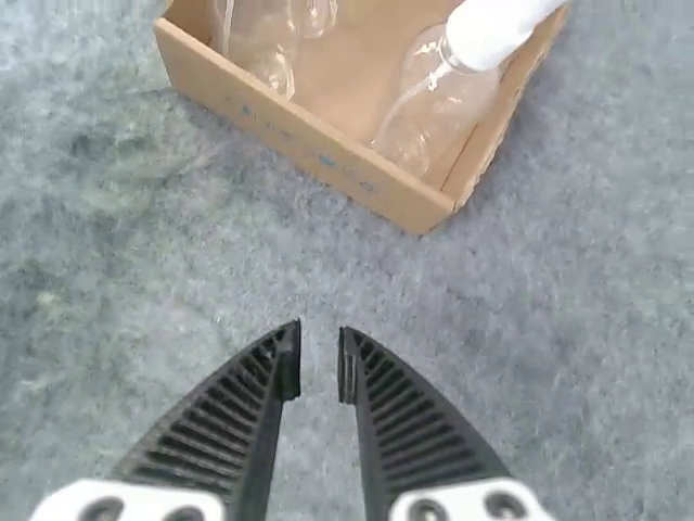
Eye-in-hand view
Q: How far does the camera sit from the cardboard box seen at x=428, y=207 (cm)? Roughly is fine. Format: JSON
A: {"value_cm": 23}
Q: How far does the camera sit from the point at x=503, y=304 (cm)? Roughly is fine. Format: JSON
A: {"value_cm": 27}
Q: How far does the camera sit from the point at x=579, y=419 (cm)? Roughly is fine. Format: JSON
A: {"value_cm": 26}
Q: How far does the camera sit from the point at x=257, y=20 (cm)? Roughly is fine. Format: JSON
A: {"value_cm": 28}
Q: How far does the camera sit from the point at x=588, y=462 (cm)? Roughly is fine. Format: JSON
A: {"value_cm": 25}
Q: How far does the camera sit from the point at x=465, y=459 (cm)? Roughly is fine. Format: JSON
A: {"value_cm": 9}
